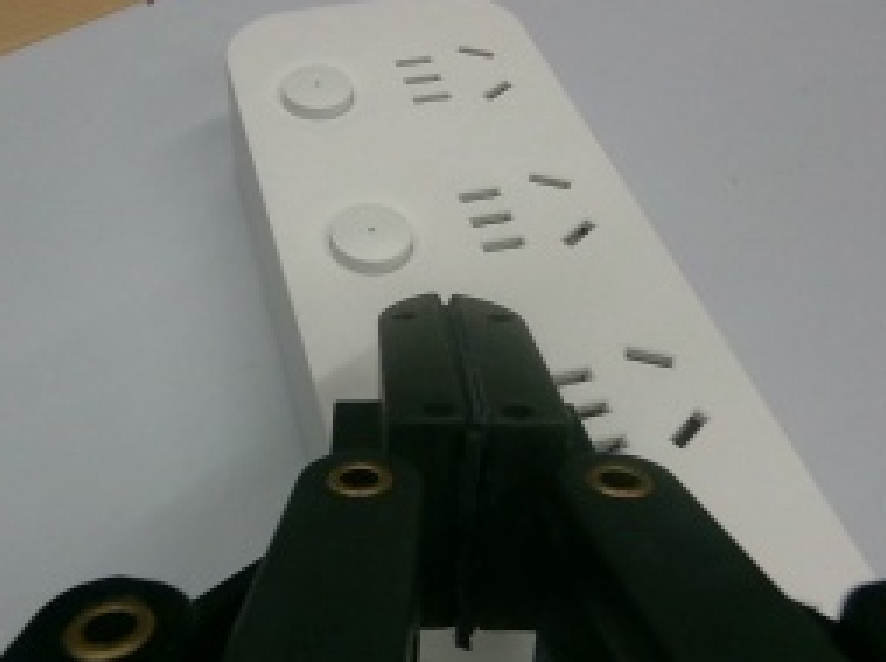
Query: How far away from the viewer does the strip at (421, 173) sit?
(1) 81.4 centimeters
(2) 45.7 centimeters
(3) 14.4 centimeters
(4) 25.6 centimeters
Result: 3
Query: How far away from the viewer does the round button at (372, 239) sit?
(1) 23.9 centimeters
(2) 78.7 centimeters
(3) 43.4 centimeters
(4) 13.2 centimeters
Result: 4
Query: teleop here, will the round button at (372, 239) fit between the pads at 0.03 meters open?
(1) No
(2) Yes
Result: 2
